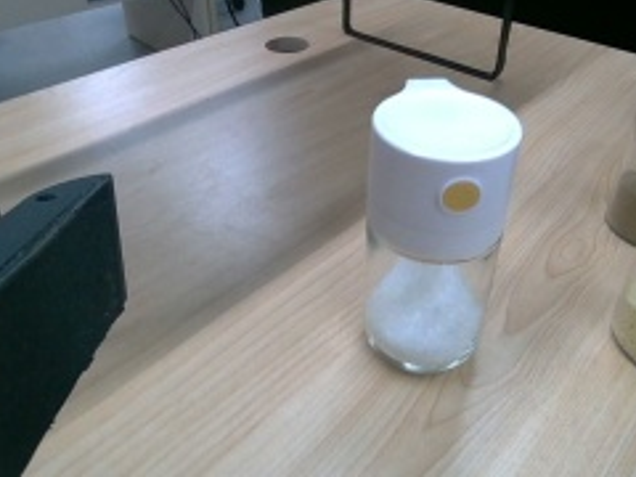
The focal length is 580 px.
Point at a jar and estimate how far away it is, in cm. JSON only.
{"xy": [443, 147], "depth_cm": 23.4}
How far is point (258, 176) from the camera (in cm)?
46.8
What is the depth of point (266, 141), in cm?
51.4
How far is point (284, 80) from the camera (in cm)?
62.3
